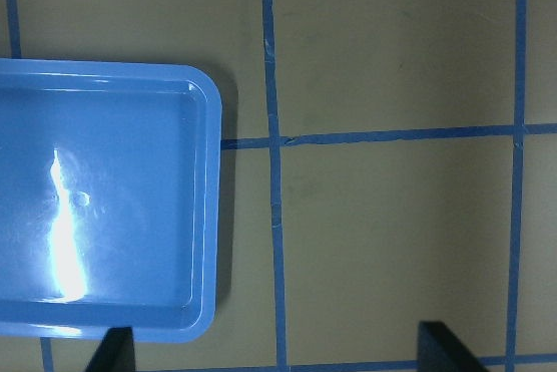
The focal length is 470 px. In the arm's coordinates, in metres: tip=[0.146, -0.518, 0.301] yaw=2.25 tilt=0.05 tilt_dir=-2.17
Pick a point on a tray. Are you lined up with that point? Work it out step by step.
Tray: pixel (68, 173)
Spot straight below the gripper: (255, 204)
Offset right in the image ≈ -0.186 m
Offset up in the image ≈ 0.034 m
Image right, in the arm's axes = (cos(yaw), sin(yaw)) = (cos(2.25), sin(2.25)) = (-0.628, 0.778)
Image up, in the arm's axes = (-sin(yaw), cos(yaw)) = (-0.778, -0.628)
Move = offset right × image right + offset up × image up = -0.186 × (-0.628, 0.778) + 0.034 × (-0.778, -0.628) = (0.090, -0.166) m
New position = tip + move = (0.146, -0.518) + (0.090, -0.166) = (0.236, -0.684) m
Distance to move = √(0.090² + (-0.166)²) = 0.189 m
Lined up (within 0.02 m)? 0.189 ≥ 0.02, so no
